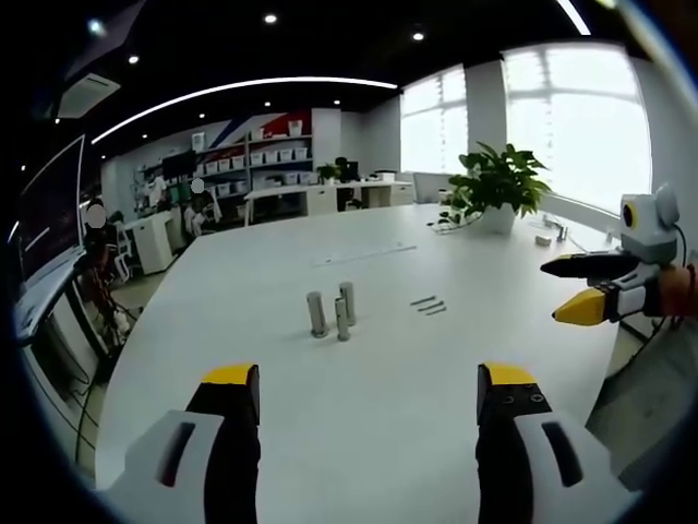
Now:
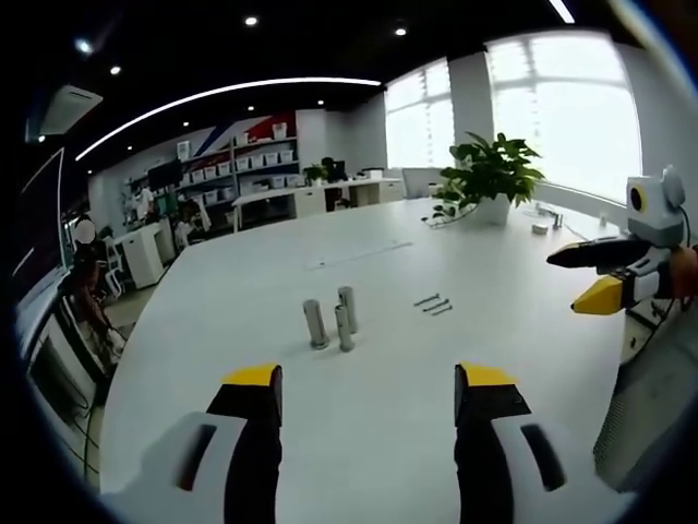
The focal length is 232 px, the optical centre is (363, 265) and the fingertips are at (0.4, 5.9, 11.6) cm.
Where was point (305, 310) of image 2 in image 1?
[308, 300]
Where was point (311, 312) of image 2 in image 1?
[313, 303]
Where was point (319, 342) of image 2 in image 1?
[319, 331]
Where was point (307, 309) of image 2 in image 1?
[309, 299]
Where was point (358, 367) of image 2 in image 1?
[354, 358]
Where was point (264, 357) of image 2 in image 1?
[263, 345]
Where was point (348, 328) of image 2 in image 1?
[347, 321]
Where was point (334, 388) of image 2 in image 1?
[329, 373]
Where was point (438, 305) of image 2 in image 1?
[434, 306]
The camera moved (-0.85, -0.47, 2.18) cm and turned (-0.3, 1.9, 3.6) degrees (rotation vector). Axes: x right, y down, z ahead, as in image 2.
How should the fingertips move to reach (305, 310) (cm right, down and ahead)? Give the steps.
In image 1: (308, 300)
Lens distortion: small
With the camera's turn undone = (308, 300) rotated by (0.3, -1.9, -3.6) degrees = (302, 303)
Disparity in y = 303 - 310 = -7 px, too small to triangulate
Depth by eye ≈ 26.2 cm
Right of the camera ≈ -6.7 cm
Down from the camera ≈ 5.3 cm
From the fingertips = (right, down, depth) - fingertips = (-6.7, 5.3, 26.2) - (0.4, 5.9, 11.6) = (-7.1, -0.6, 14.6) cm
Between the fingers? no
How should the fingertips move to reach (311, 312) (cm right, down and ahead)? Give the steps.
In image 1: (313, 303)
Lens distortion: small
With the camera's turn undone = (313, 303) rotated by (0.3, -1.9, -3.6) degrees = (307, 305)
Disparity in y = 305 - 312 = -7 px, too small to triangulate
Depth by eye ≈ 26.2 cm
Right of the camera ≈ -6.0 cm
Down from the camera ≈ 5.5 cm
From the fingertips = (right, down, depth) - fingertips = (-6.0, 5.5, 26.2) - (0.4, 5.9, 11.6) = (-6.4, -0.4, 14.6) cm
Between the fingers? no
